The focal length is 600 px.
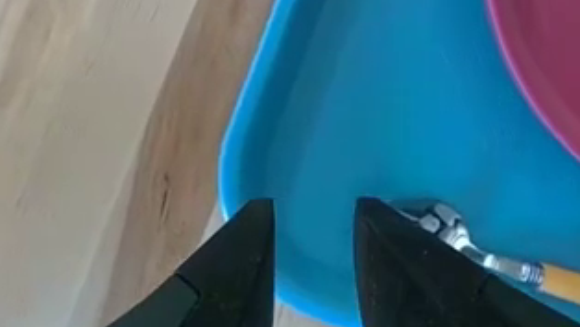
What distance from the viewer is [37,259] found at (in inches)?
10.92

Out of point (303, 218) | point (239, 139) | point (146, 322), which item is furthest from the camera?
point (303, 218)

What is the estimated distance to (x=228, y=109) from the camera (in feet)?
0.94

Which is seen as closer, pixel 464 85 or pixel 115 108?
pixel 115 108

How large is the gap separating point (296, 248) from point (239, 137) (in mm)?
61

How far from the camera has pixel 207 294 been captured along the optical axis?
0.07 meters

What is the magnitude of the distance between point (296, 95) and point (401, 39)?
0.197 feet

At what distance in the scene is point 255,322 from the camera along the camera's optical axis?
7.4 centimetres

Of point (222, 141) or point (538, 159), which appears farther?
point (538, 159)

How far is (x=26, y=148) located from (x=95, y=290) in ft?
0.24

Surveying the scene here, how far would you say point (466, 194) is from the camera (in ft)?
1.00

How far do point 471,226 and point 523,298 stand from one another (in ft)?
0.80

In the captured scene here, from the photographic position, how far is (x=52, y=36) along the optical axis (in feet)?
0.90

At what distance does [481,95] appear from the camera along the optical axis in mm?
303

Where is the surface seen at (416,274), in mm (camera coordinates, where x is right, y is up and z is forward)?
(16, -14, 77)

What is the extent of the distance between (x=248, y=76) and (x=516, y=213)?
15.3 cm

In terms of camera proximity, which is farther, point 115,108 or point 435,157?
point 435,157

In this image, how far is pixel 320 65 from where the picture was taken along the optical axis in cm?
28.9

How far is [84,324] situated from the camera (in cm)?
28.2

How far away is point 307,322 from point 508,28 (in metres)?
0.17

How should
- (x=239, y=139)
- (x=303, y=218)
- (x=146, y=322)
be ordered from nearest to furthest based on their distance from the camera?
1. (x=146, y=322)
2. (x=239, y=139)
3. (x=303, y=218)

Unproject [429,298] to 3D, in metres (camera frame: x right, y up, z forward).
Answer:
(0.016, -0.016, 0.071)

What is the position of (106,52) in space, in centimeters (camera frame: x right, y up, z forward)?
(-8.7, 5.3, 27.7)
